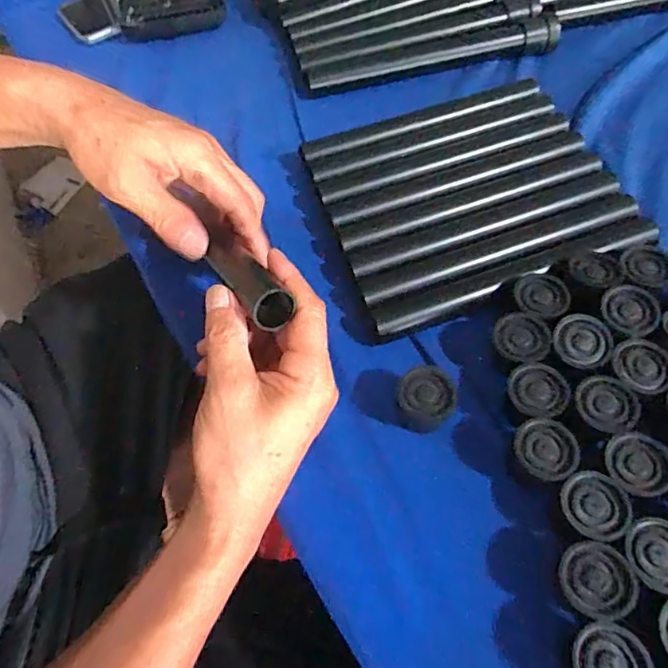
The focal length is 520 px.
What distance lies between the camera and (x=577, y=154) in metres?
0.42

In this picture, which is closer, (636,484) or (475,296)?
(636,484)

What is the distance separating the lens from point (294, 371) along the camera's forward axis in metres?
0.27

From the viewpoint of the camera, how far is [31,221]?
135.9 cm

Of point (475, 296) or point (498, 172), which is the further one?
point (498, 172)

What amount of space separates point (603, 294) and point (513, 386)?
0.290 ft

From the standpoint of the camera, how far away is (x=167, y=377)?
51.2 cm

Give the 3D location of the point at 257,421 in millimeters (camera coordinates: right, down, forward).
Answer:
(-39, 45, 268)

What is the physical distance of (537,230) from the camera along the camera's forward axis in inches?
15.37

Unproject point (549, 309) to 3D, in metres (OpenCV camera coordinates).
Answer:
(0.140, -0.016, 0.338)

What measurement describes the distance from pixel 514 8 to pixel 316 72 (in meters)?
0.21

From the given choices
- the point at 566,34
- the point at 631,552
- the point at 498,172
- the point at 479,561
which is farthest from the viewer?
the point at 566,34

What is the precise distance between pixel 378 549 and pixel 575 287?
0.697 feet

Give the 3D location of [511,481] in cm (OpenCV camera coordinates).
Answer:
(10.6, 8.8, 31.3)

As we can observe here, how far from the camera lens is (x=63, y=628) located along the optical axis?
1.083ft

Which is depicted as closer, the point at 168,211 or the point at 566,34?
the point at 168,211

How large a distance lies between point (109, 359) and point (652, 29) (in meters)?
0.62

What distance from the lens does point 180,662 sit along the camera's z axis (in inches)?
10.16

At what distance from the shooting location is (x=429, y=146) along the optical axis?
1.444ft

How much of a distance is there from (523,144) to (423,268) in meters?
0.15

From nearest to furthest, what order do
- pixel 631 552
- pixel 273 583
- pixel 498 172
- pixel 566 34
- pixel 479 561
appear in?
pixel 631 552
pixel 479 561
pixel 498 172
pixel 273 583
pixel 566 34

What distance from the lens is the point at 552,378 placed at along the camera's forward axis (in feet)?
1.04

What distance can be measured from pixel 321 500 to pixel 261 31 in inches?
18.94
